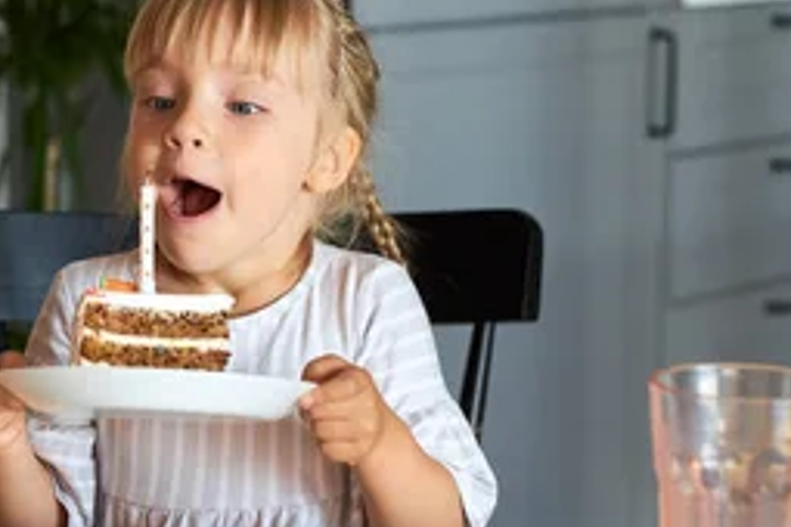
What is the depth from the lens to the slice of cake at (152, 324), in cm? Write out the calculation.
Opposite edges: (74, 326), (230, 336)
Real size across the line of sight ≈ 9.9 cm
Size in the image = √((230 - 74)² + (336 - 326)²) = 156 px
Focal length ≈ 2470 px
Depth = focal length · real size / size in the image = 2470 · 9.9 / 156 = 156.8 cm
